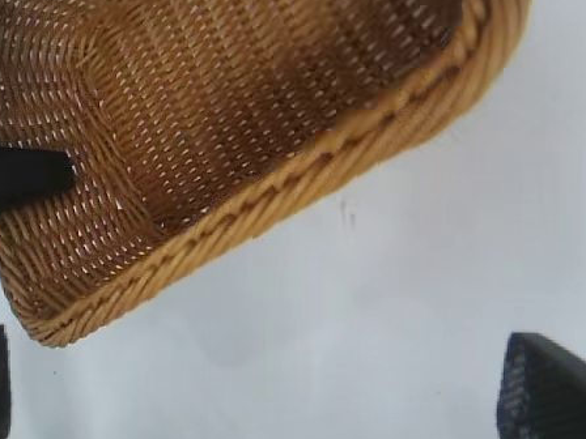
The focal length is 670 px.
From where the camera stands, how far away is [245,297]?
39.9 cm

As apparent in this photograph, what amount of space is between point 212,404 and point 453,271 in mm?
196

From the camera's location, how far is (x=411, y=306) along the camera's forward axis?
1.074 feet

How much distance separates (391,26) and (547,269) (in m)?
0.129

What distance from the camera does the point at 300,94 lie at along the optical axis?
34.5 cm

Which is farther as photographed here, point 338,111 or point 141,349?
point 141,349

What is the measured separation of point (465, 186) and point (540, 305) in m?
0.060

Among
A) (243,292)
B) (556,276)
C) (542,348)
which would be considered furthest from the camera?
(243,292)

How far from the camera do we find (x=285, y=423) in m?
0.388

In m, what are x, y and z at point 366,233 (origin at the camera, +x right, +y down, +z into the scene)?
(0.038, 0.007, 0.340)

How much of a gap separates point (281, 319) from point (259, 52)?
151 millimetres

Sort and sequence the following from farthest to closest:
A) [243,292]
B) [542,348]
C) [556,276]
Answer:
1. [243,292]
2. [556,276]
3. [542,348]

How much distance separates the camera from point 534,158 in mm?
283

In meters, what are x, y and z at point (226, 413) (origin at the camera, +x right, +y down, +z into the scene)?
(-0.041, 0.123, 0.420)

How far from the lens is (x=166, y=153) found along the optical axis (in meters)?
0.407

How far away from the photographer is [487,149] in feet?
0.969

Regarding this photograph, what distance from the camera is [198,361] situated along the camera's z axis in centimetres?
43.2

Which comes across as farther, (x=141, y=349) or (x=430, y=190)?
(x=141, y=349)

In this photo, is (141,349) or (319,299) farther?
(141,349)

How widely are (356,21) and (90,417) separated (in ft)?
1.235

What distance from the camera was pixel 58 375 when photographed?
1.803 ft

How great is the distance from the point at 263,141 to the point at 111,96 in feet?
0.407

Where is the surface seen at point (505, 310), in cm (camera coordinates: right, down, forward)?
(9.3, 4.0, 29.8)
